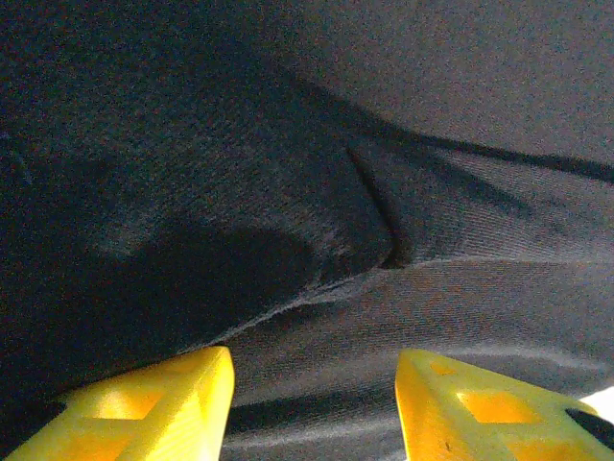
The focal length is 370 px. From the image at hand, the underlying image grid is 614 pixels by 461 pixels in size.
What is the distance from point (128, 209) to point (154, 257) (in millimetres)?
12

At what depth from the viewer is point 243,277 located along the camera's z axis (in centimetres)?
8.8

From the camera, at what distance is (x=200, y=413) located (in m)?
0.071

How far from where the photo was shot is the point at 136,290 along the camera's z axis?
3.10 inches

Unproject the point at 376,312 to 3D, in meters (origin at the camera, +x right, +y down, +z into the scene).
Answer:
(0.022, 0.026, 0.116)

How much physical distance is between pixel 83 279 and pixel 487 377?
8.2 cm

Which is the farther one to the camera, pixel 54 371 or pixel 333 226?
pixel 333 226

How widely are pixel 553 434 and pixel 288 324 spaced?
6.6 centimetres

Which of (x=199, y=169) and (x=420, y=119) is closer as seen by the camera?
(x=199, y=169)

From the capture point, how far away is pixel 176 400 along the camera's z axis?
66 millimetres

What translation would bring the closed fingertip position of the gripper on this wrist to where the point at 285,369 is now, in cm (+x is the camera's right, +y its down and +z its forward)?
(-0.7, 0.5, 1.1)

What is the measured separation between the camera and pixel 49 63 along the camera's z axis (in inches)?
2.56

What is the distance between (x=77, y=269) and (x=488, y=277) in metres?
0.130

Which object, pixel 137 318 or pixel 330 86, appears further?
pixel 330 86

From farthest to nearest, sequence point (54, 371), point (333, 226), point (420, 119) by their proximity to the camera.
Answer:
point (420, 119) > point (333, 226) > point (54, 371)

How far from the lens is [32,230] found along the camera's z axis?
0.222ft

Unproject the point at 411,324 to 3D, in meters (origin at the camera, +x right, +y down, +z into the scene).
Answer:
(0.034, 0.030, 0.120)

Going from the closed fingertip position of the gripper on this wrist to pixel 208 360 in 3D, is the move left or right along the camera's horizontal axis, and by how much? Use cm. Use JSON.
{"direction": "left", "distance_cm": 2.2}

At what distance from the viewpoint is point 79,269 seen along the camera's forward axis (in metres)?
0.072

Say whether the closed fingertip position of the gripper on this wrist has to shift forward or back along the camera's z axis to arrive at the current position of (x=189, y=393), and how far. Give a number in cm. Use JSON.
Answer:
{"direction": "back", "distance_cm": 2.5}

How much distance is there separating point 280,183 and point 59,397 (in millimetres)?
60

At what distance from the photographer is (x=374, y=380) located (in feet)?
0.405

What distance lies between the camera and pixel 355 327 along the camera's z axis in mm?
114

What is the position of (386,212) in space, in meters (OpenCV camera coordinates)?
(0.022, -0.005, 0.102)

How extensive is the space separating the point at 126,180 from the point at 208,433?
0.054 metres

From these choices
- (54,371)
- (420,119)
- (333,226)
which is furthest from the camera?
(420,119)

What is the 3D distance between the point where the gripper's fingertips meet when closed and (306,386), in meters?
0.021
